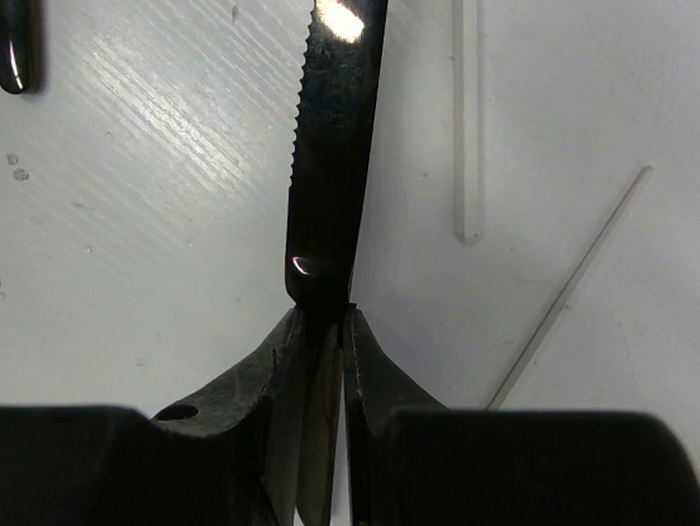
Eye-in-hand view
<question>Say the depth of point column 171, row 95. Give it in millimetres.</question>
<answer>146 millimeters</answer>
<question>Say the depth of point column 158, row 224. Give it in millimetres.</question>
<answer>157 millimeters</answer>
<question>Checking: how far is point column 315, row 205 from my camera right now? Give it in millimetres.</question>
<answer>127 millimeters</answer>
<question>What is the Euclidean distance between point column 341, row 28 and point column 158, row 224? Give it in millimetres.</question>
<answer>85 millimeters</answer>
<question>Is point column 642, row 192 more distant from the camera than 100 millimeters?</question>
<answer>yes</answer>
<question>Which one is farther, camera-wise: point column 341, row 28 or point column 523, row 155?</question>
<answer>point column 523, row 155</answer>
